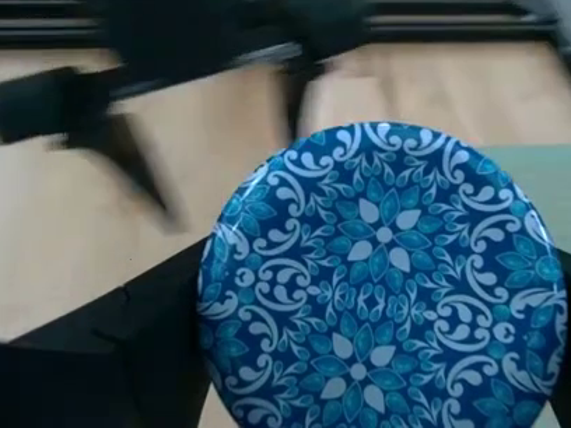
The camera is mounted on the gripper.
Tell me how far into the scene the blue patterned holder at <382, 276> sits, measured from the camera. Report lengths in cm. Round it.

approximately 8 cm

